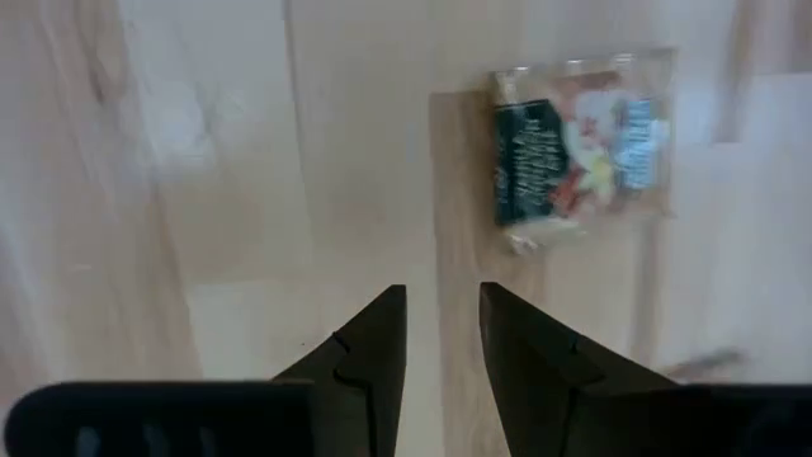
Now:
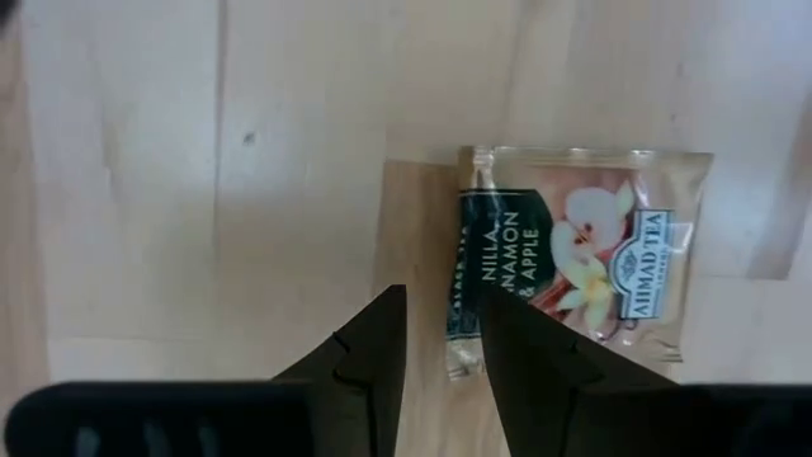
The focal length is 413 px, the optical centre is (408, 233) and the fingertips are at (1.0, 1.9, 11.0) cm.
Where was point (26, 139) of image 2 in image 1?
[142, 124]
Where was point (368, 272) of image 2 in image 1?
[429, 186]
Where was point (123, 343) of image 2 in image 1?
[243, 285]
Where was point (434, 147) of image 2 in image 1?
[467, 76]
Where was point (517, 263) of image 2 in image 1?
[542, 159]
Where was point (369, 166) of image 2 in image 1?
[418, 98]
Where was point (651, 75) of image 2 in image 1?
out of view
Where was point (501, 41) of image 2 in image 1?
out of view
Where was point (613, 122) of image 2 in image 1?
[597, 34]
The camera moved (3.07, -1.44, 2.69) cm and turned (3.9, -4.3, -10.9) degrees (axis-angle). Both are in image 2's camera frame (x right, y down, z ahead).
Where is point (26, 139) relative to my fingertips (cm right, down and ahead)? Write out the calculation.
Match in image 1: (142, 124)
Lens distortion: small
Without the rotation = (142, 124) rotated by (-3.9, 4.3, 10.9) degrees = (209, 115)
Disparity in x = 209 - 26 = 183 px
Pixels from centre = 209 - 408 = -199 px
Depth = (focal length · move right - pixels from centre · move ahead) / disparity = (413 · 3.07 - (-199) · 2.69) / 183 = (1267.91 - (-535.31)) / 183 = 1803.22 / 183 = 9.9 cm
Right of the camera ≈ -9.4 cm
Down from the camera ≈ -2.3 cm
From the fingertips = (right, down, depth) - fingertips = (-9.4, -2.3, 9.9) - (1.0, 1.9, 11.0) = (-10.4, -4.2, -1.1) cm
Would closing now pinch that exact spot? no
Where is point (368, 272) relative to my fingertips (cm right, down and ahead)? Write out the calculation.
Match in image 1: (429, 186)
Lens distortion: small
Without the rotation = (429, 186) rotated by (-3.9, 4.3, 10.9) degrees = (466, 222)
Disparity in x = 466 - 368 = 98 px
Pixels from centre = 466 - 408 = 58 px
Depth = (focal length · move right - pixels from centre · move ahead) / disparity = (413 · 3.07 - 58 · 2.69) / 98 = (1267.91 - 156.02) / 98 = 1111.89 / 98 = 11.3 cm
Right of the camera = (x - centre x) · depth / focal length = (368 - 408) · 11.3 / 413 = -1.1 cm
Down from the camera = (y - centre y) · depth / focal length = (272 - 233) · 11.3 / 413 = 1.1 cm
From the fingertips = (right, down, depth) - fingertips = (-1.1, 1.1, 11.3) - (1.0, 1.9, 11.0) = (-2.1, -0.8, 0.3) cm
Would closing now pinch that exact spot? maybe
